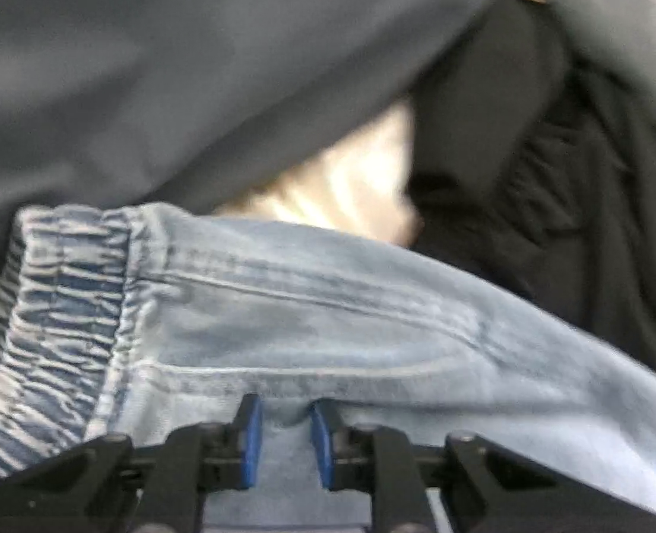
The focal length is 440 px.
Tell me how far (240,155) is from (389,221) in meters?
0.063

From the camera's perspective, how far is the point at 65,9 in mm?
91

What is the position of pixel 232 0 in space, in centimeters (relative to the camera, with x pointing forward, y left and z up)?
(12.1, 2.8, 8.6)

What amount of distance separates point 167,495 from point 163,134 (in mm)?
116

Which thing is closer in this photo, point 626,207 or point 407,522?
point 407,522

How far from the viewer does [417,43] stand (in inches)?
6.72

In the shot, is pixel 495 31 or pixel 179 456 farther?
pixel 495 31

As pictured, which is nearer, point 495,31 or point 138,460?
point 138,460

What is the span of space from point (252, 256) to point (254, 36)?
2.95 inches

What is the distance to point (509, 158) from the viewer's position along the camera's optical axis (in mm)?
165

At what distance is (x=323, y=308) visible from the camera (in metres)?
0.136

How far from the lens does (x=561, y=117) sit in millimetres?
179

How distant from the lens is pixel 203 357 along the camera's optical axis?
132 millimetres

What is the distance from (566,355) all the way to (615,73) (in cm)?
16.1

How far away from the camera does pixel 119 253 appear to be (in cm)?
12.6

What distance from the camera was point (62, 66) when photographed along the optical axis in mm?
101

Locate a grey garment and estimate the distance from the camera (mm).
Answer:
(110, 34), 106 mm

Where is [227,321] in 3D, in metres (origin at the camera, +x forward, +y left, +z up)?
(0.133, 0.031, -0.017)
